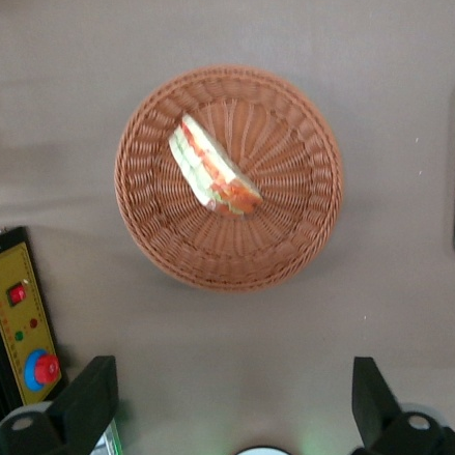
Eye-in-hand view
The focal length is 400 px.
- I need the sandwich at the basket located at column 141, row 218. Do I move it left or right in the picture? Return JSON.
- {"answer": "left"}
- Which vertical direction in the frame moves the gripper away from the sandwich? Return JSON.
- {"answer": "down"}
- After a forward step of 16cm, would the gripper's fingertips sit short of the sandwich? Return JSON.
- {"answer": true}
